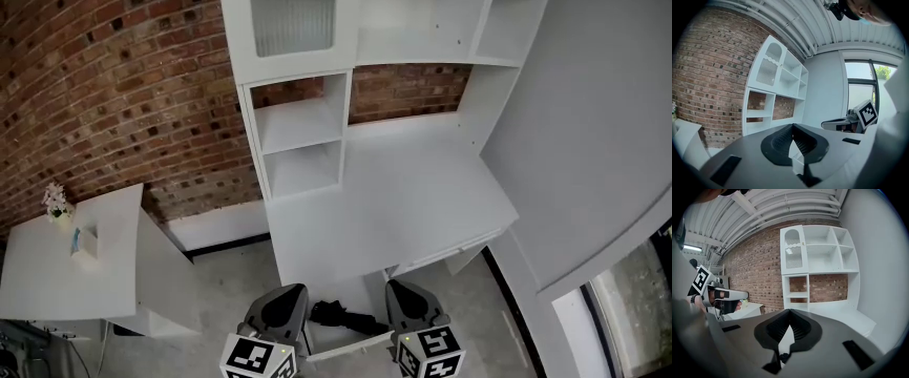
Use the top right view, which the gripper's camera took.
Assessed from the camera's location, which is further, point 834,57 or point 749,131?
point 834,57

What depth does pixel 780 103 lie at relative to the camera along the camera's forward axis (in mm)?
1035

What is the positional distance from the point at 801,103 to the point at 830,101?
0.615 m

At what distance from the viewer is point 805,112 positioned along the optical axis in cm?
131.5

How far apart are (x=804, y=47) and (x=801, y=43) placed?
133 mm

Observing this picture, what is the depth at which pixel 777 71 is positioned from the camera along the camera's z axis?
1.899 ft

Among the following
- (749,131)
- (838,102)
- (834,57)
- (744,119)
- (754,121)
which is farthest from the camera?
(834,57)

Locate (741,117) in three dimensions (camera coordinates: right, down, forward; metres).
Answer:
(-0.649, 0.288, 0.549)

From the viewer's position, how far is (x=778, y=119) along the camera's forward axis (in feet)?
3.350

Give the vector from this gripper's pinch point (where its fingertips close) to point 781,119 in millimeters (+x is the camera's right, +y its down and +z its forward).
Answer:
(-188, 394, 856)

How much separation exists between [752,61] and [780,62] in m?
0.418

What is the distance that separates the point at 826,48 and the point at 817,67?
0.603 metres

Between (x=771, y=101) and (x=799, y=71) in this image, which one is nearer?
(x=771, y=101)

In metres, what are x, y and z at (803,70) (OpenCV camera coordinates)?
(0.269, -0.517, 1.103)

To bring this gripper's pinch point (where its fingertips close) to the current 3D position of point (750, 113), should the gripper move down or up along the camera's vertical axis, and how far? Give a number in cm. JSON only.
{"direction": "down", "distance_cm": 13.0}

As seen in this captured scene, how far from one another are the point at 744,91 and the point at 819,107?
4.525 feet

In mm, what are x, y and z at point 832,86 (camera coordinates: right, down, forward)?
(897, -195, 1045)

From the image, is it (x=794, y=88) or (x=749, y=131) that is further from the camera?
(x=794, y=88)

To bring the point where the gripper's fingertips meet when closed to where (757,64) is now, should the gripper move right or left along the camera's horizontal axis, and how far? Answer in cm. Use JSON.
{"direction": "left", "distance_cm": 30.9}

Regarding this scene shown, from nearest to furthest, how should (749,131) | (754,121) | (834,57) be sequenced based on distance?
(749,131) < (754,121) < (834,57)

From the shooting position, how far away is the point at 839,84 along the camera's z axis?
0.957m

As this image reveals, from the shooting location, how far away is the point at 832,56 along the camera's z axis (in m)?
1.099

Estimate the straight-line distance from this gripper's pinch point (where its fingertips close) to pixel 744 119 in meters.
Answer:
0.505

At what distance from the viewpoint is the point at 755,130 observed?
0.536 metres

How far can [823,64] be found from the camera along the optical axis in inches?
48.72

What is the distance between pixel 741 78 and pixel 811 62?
68.06 inches

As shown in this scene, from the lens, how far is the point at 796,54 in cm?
132.0
